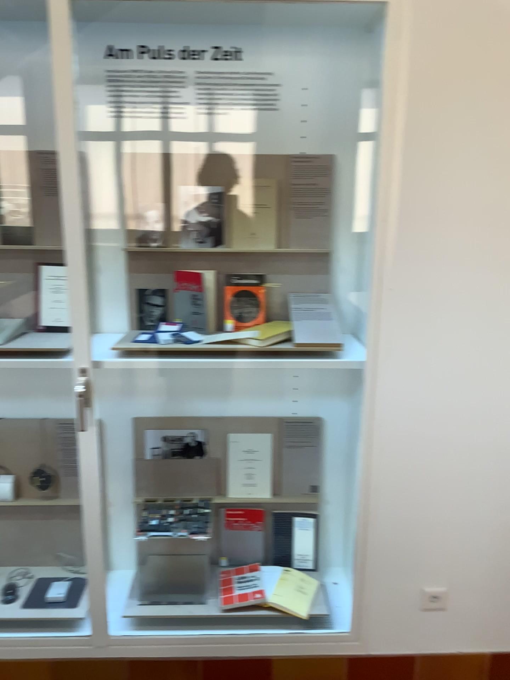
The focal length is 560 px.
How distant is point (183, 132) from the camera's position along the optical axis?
189cm

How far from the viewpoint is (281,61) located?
6.04 feet

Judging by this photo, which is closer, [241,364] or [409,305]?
[409,305]

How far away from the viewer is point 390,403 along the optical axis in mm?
1722

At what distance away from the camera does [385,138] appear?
153 centimetres

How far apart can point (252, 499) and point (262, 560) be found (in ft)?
0.86

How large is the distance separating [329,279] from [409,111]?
640mm

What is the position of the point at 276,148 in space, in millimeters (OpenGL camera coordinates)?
(75, 620, -1902)

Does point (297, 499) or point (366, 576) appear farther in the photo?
point (297, 499)

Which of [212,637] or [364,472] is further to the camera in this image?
[212,637]

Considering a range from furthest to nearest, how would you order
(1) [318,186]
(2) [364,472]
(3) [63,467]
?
(3) [63,467] → (1) [318,186] → (2) [364,472]

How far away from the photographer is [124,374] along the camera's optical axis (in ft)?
6.86

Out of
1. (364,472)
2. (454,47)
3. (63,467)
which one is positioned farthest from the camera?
(63,467)

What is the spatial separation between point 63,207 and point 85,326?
0.40 m

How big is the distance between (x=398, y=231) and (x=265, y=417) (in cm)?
88

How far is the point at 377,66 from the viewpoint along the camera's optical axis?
175 centimetres

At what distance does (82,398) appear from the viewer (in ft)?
5.50

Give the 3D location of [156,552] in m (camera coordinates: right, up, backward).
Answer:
(-0.39, -0.88, -2.25)

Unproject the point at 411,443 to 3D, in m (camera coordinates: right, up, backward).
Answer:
(0.49, -0.35, -1.76)

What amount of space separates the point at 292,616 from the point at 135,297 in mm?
1245

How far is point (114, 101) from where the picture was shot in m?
1.86

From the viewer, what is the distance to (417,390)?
1715mm

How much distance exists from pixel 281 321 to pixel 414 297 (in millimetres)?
472
